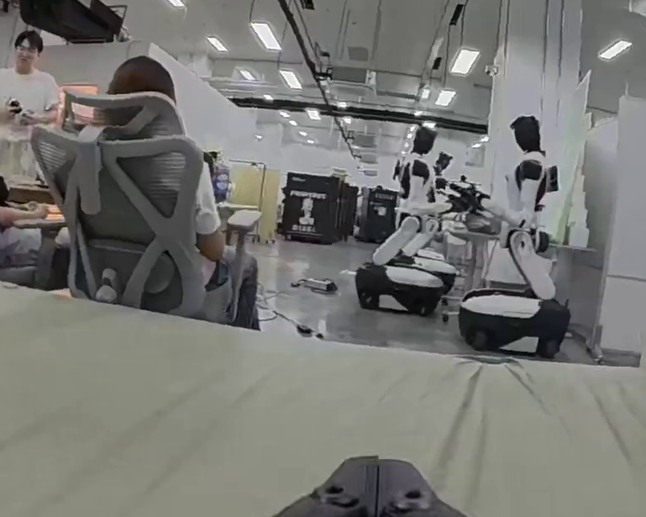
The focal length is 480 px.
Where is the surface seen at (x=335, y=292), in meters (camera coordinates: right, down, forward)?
(0.111, 0.313, 4.331)

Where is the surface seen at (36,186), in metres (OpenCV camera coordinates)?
(-1.322, -0.319, 1.949)

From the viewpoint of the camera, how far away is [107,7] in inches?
241.13

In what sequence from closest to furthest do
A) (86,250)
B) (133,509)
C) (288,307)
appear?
(133,509)
(86,250)
(288,307)

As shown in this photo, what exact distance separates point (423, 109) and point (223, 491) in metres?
7.806

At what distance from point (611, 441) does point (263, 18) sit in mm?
7906

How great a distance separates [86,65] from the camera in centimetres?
638.3

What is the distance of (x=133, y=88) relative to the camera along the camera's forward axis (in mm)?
1114

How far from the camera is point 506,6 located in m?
5.376

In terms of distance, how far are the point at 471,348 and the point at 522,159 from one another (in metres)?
1.240

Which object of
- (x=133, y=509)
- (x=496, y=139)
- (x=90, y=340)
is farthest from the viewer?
(x=496, y=139)

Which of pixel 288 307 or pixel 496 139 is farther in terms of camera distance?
pixel 496 139

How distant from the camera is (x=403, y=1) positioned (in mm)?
6802

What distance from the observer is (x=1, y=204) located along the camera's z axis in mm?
1643

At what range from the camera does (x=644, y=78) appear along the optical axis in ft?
19.876

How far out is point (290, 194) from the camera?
7.684 metres

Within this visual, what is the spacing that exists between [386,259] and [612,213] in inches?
70.50

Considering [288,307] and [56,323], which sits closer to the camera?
[56,323]

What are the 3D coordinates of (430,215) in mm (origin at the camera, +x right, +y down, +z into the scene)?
(840, -337, 3671)

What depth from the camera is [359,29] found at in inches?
297.51

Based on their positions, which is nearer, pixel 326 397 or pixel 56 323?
pixel 326 397

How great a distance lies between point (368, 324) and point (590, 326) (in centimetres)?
154.2

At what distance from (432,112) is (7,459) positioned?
7821 millimetres
